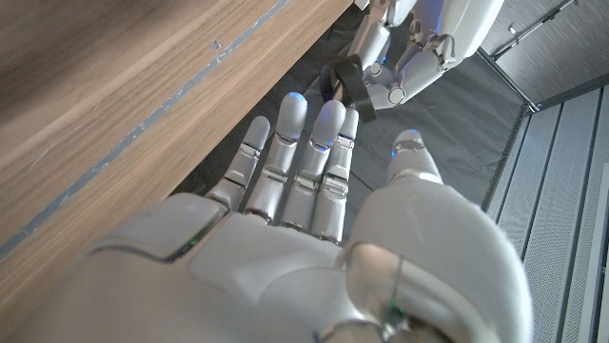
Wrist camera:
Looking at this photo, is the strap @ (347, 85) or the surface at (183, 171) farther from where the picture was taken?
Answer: The surface at (183, 171) is further.
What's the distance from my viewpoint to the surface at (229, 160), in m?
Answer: The surface at (229, 160) sits about 0.602 m away.
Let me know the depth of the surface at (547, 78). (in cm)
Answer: 167.2 cm, roughly.
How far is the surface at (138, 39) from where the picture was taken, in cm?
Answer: Estimated at 20.4 cm.
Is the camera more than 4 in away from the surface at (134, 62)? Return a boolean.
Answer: True
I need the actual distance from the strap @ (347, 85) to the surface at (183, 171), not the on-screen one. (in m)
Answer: The distance is about 0.450 m.
